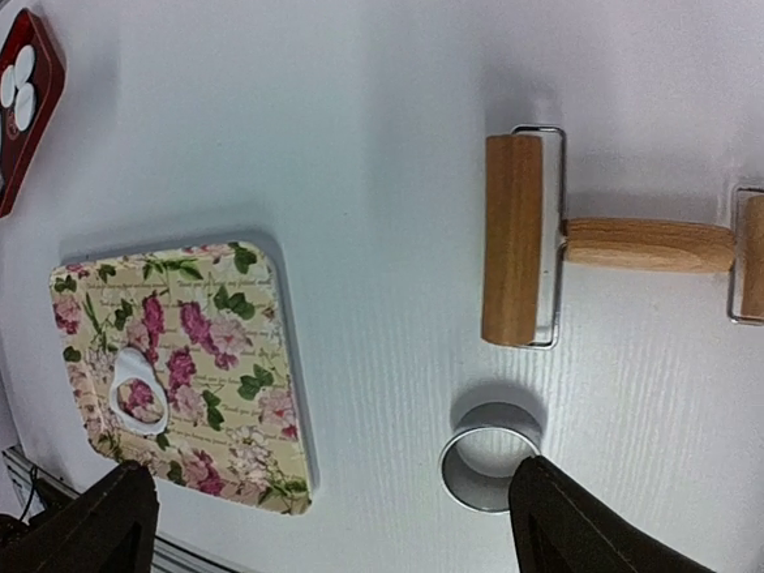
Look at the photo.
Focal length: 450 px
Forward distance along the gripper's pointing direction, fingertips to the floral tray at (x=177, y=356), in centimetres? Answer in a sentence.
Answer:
Looking down the gripper's axis, the fingertips are behind the floral tray at (x=177, y=356) by 21.5 cm.
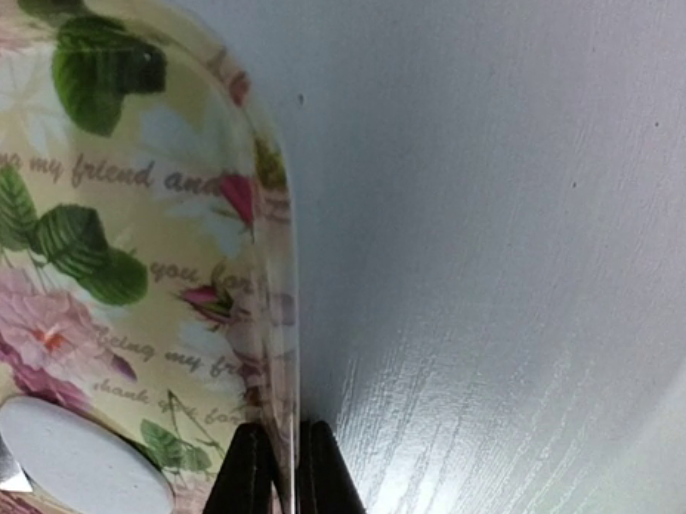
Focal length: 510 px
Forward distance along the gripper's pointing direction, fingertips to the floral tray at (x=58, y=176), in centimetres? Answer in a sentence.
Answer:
Looking down the gripper's axis, the fingertips are behind the floral tray at (x=58, y=176) by 0.9 cm.
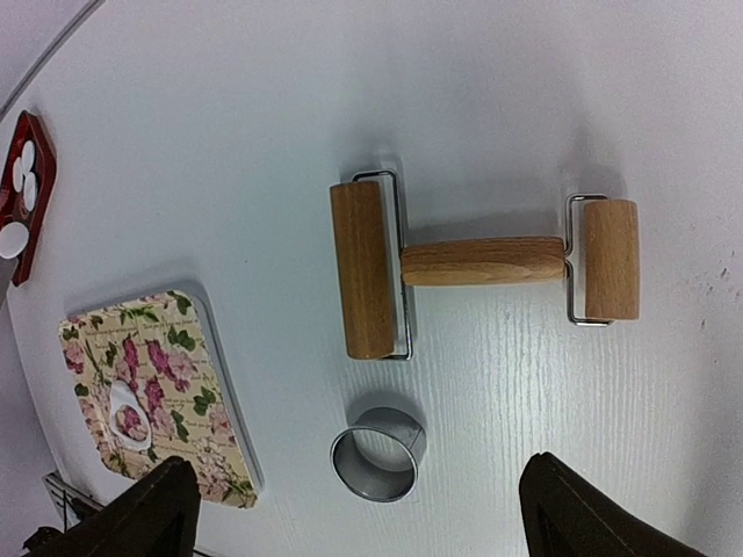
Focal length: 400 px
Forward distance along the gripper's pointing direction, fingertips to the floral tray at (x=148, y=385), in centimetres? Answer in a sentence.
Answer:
Looking down the gripper's axis, the fingertips are behind the floral tray at (x=148, y=385) by 21.5 cm.
